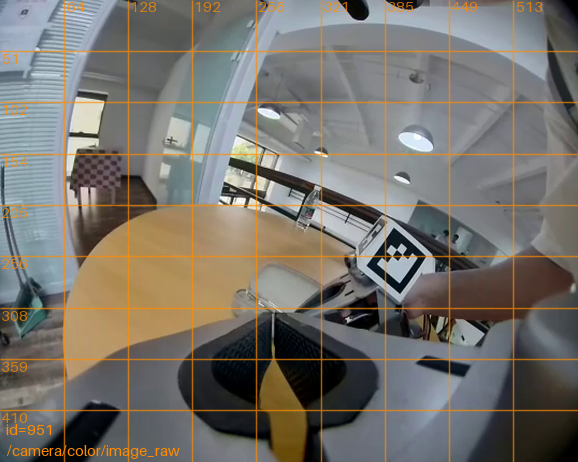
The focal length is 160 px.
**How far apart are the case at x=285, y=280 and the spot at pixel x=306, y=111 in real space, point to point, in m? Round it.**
5.2

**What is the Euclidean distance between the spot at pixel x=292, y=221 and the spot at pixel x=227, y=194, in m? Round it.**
4.7

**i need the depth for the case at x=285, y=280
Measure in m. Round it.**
0.3

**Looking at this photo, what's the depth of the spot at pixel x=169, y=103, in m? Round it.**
1.7

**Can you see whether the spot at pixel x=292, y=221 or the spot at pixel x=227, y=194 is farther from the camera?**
spot at pixel x=227, y=194

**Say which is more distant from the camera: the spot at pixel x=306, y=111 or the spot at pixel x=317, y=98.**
spot at pixel x=306, y=111

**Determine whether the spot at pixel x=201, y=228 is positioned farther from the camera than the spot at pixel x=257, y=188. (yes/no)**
No.

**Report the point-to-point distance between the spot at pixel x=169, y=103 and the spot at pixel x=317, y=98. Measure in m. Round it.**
3.5

